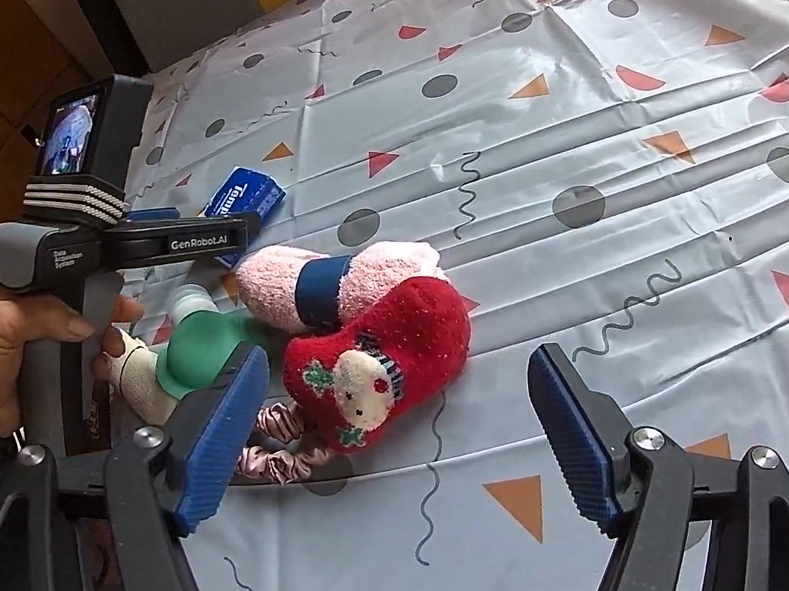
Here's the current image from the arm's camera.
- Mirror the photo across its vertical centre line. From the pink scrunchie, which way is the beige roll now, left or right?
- Right.
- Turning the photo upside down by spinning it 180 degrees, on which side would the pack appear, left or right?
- Right.
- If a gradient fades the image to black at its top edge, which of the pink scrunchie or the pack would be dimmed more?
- The pack.
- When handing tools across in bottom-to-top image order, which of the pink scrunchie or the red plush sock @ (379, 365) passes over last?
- The red plush sock.
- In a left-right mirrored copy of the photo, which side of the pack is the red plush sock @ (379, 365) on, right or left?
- Left.
